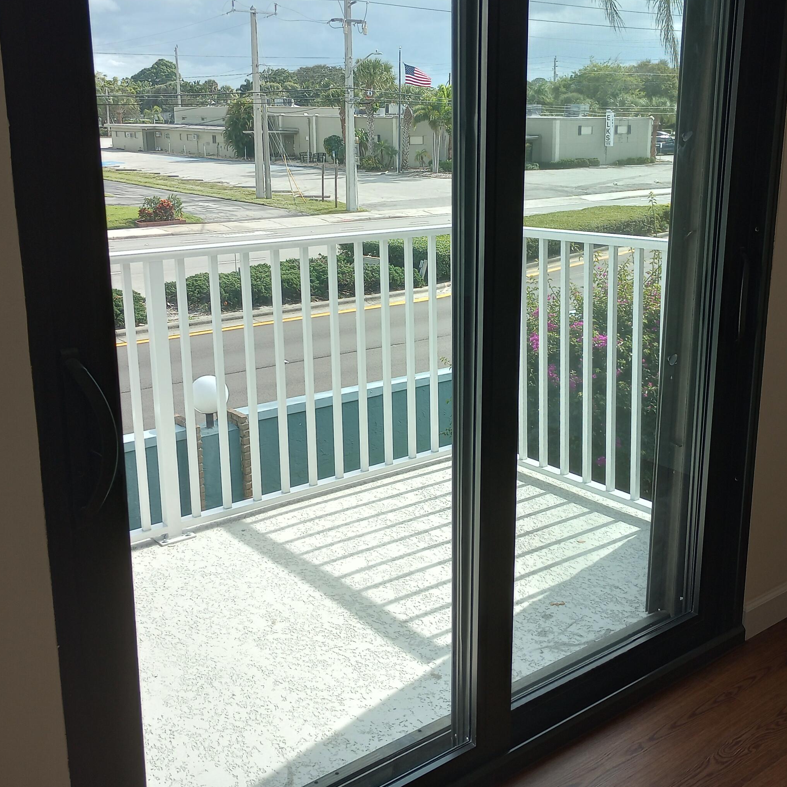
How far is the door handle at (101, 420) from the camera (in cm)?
137.5
